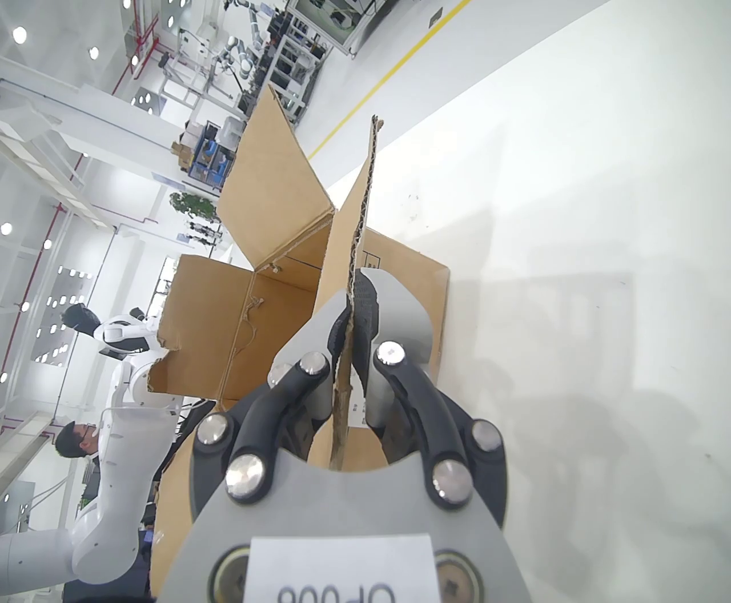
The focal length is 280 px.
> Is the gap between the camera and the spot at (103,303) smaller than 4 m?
No.
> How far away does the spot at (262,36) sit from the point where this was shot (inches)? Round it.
Approximately 170 in.
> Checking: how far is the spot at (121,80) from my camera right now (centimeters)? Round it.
Approximately 521 cm.
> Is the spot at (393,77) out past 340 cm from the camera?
No.
